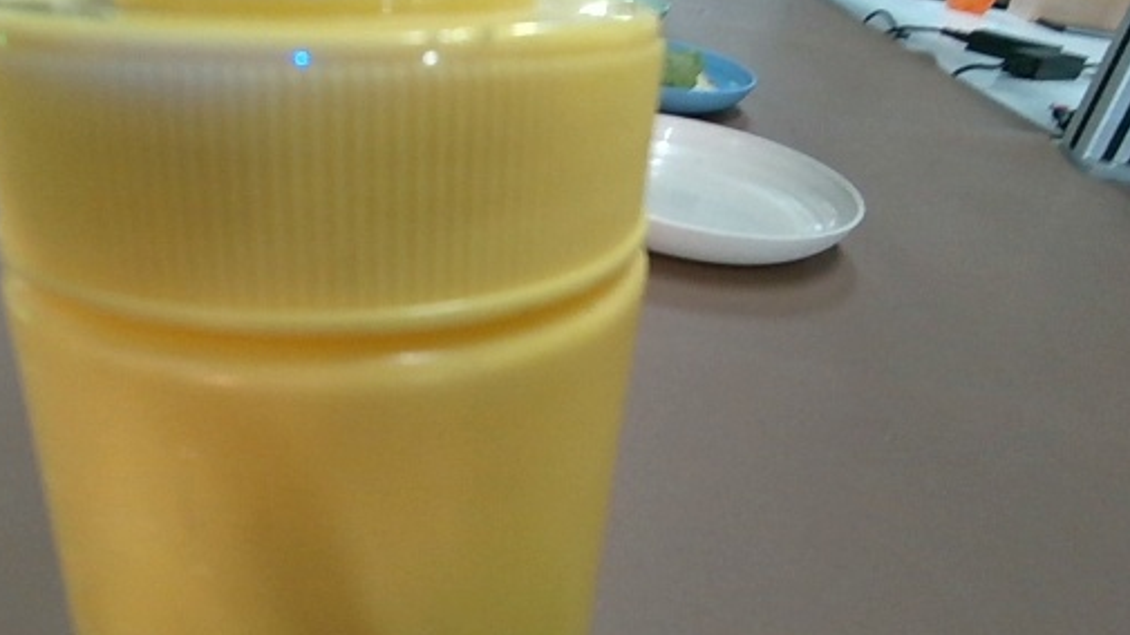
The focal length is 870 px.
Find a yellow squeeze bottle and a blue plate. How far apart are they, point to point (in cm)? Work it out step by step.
Yellow squeeze bottle: at (314, 159), depth ~ 5.9 cm
Blue plate: at (721, 97), depth ~ 67.1 cm
Gap across the image ~ 27.8 cm
Depth gap = 67.1 - 5.9 = 61.2 cm
Total distance = sqrt(gap across the image**2 + depth gap**2) = sqrt(27.8**2 + 61.2**2) = 67.2 cm
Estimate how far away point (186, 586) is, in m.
0.072
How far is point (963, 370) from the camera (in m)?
0.375
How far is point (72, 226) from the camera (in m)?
0.063
